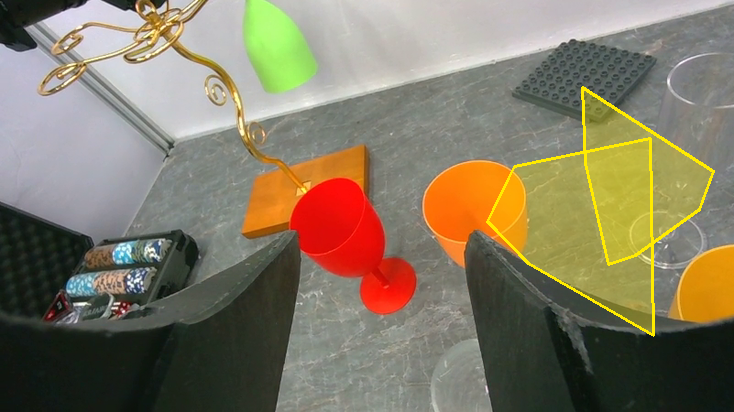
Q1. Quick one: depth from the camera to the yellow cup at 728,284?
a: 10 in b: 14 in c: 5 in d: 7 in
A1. a

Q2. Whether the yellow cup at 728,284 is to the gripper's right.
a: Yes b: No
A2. a

